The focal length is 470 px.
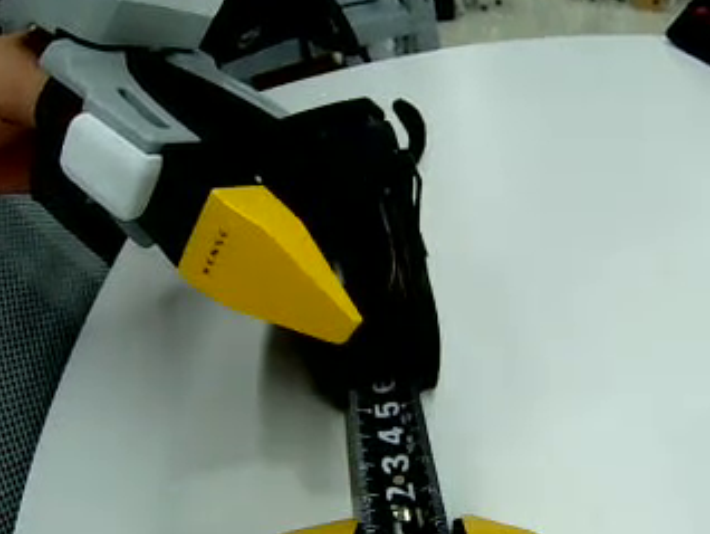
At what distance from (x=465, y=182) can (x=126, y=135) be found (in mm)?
191

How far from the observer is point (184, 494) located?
148 mm

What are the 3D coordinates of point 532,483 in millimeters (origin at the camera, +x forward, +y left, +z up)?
(126, -53, -66)

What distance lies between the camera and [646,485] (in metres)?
0.113

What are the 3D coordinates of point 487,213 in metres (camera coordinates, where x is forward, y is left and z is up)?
(0.229, -0.066, 0.027)

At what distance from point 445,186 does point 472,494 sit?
0.170 metres

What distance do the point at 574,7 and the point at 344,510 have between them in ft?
12.580

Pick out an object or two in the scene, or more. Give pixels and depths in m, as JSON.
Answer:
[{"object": "blade", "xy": [387, 443], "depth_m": 0.129}]

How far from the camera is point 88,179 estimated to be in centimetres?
10.7

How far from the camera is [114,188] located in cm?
10.7

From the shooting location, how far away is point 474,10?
310.2cm

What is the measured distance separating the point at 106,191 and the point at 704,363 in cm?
20.2

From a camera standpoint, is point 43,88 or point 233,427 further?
point 233,427

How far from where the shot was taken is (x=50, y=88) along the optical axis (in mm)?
110

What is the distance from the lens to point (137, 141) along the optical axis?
0.105 m

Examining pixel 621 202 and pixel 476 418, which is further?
pixel 621 202

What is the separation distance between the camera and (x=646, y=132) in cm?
26.3

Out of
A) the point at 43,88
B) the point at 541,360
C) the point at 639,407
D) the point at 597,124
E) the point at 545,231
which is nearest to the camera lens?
the point at 43,88
